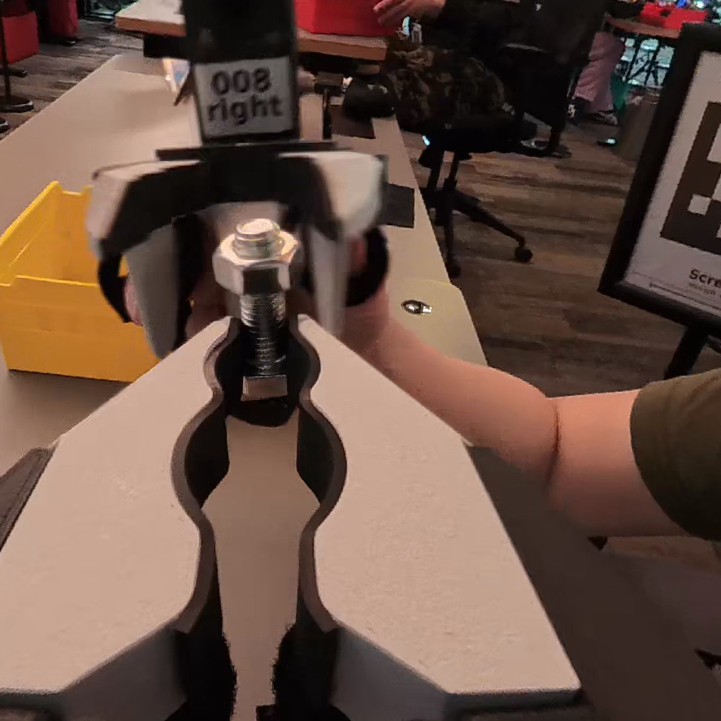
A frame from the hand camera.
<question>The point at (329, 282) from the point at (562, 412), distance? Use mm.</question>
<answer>312 millimeters</answer>
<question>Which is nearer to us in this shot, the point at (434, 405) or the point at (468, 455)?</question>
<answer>The point at (468, 455)</answer>
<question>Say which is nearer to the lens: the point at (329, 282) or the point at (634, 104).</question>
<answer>The point at (329, 282)</answer>
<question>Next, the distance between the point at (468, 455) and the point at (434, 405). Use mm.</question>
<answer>316 millimeters</answer>
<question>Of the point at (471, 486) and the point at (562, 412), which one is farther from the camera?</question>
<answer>The point at (562, 412)</answer>
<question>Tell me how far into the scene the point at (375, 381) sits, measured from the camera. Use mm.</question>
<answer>112 millimeters</answer>
